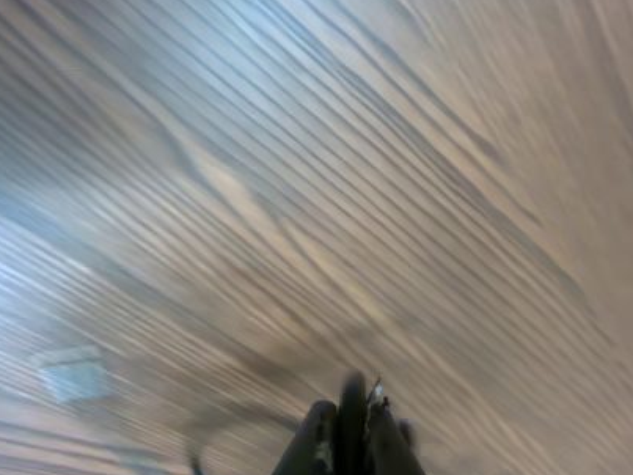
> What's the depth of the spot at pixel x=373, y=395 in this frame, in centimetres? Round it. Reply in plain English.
37 centimetres.
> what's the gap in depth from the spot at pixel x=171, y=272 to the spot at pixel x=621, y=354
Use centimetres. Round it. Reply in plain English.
The gap is 19 centimetres.
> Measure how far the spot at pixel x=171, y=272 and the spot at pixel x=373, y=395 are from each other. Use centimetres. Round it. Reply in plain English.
My estimate is 18 centimetres.
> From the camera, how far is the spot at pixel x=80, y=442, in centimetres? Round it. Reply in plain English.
30 centimetres or so.
